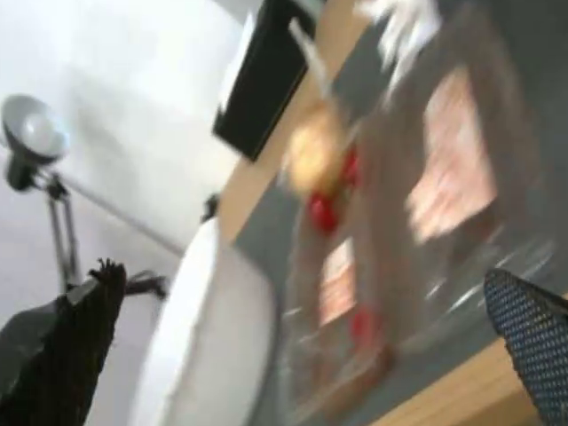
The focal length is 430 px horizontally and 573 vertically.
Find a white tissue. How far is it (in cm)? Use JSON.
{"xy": [407, 2], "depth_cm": 38.5}
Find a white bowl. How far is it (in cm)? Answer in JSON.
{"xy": [212, 342], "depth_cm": 43.2}
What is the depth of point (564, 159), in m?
0.224
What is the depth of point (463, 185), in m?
0.284
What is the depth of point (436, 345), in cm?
26.5
